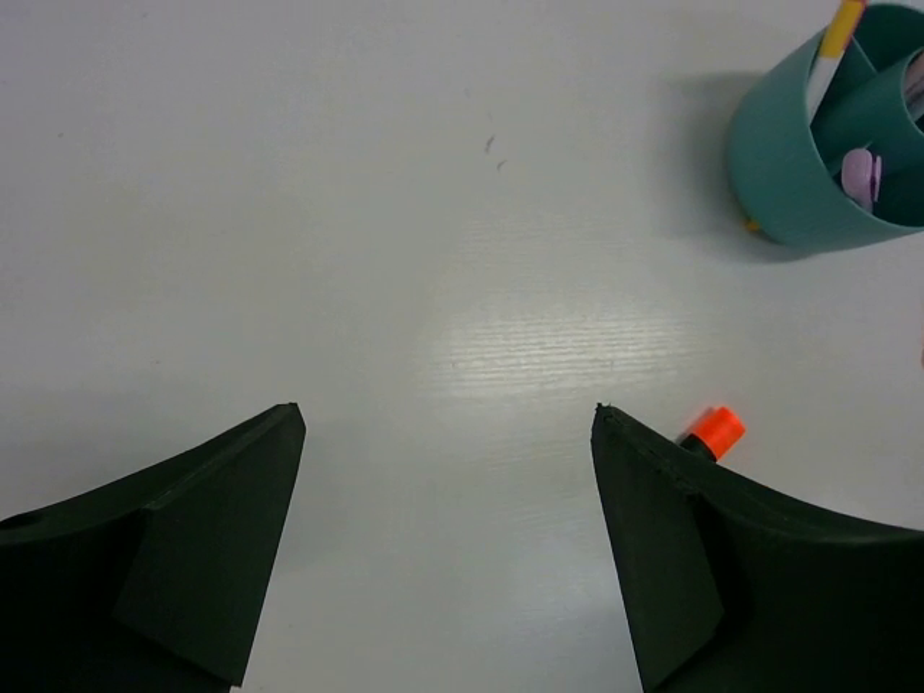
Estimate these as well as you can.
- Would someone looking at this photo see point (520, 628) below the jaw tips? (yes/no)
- yes
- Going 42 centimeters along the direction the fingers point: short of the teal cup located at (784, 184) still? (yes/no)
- no
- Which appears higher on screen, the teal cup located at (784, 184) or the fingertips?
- the teal cup located at (784, 184)
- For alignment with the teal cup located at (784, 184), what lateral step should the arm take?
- right by 22.0 centimeters
